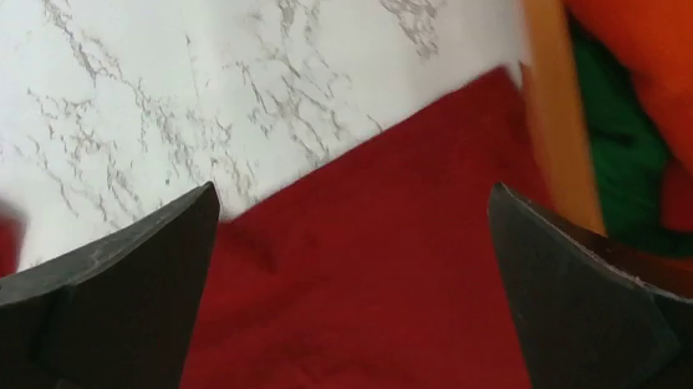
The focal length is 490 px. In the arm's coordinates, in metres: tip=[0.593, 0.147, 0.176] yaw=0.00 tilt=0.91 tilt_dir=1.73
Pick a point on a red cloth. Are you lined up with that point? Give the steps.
Red cloth: at (355, 310)
Spot straight below the gripper: (402, 170)
Offset right in the picture ≈ -0.031 m
Offset up in the picture ≈ -0.088 m
Picture right, in the arm's axes = (cos(yaw), sin(yaw)) = (cos(0.00), sin(0.00)) = (1.000, 0.000)
Picture up, in the arm's axes = (-sin(yaw), cos(yaw)) = (0.000, 1.000)
Move = offset right × picture right + offset up × picture up = -0.031 × (1.000, 0.000) + (-0.088) × (0.000, 1.000) = (-0.031, -0.088) m
New position = tip + move = (0.593, 0.147) + (-0.031, -0.088) = (0.562, 0.059) m
Length of the move = √((-0.031)² + (-0.088)²) = 0.093 m
Lined up (within 0.02 m)? 0.093 ≥ 0.02, so no
